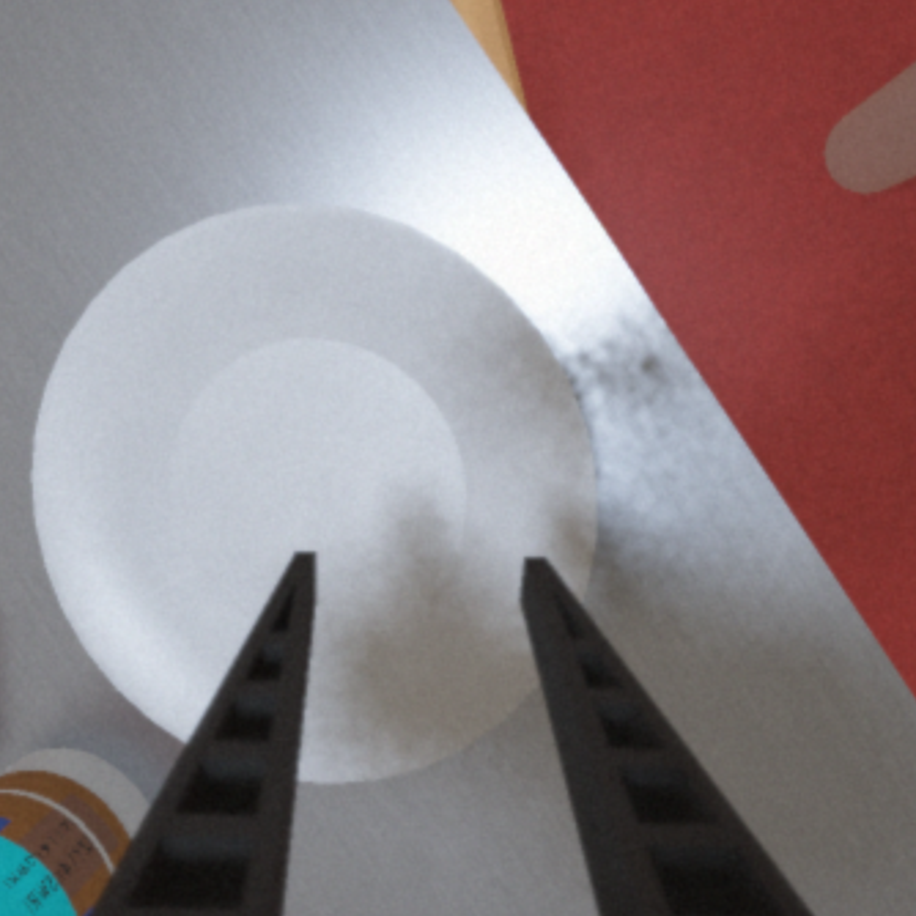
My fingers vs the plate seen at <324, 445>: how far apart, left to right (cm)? left 2.3 cm
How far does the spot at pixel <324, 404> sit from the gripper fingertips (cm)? 10.4 cm
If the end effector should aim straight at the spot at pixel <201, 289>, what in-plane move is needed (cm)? left 5.8 cm; up 2.6 cm
